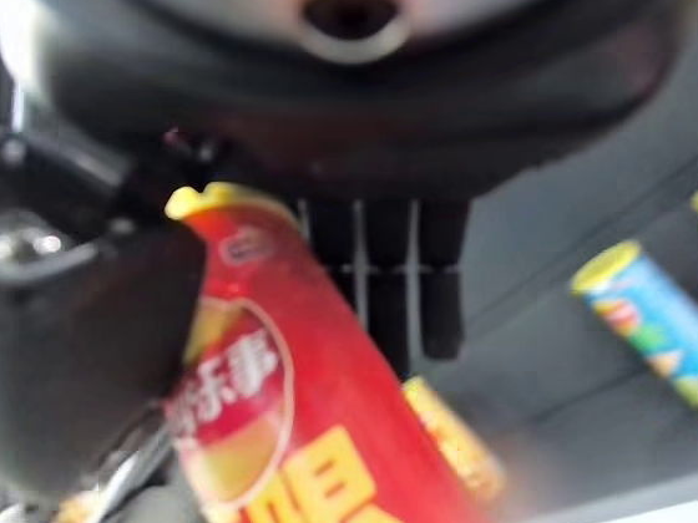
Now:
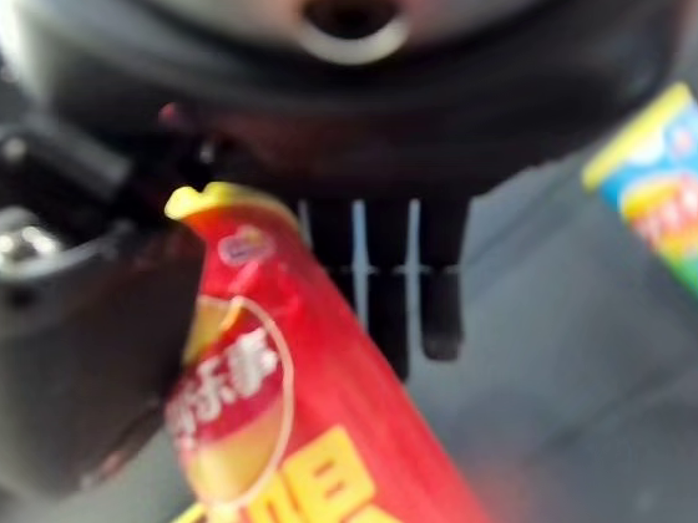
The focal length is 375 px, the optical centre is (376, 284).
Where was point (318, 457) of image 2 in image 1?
moved
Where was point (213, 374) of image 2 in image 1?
moved
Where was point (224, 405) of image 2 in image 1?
moved
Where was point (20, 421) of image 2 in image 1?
on the gripper
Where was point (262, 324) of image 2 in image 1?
moved
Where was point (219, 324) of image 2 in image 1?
moved
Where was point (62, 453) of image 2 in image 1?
on the gripper
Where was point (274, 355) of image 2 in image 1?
moved
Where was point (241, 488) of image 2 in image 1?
moved
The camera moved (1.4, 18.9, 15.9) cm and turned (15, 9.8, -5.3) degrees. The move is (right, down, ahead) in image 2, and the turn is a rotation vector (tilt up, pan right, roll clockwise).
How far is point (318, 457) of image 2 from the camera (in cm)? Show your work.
Same point in image 1: it moved, so can't triangulate
Estimated depth ≈ 7.4 cm
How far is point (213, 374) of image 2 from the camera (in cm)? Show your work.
Same point in image 1: it moved, so can't triangulate
Estimated depth ≈ 8.0 cm
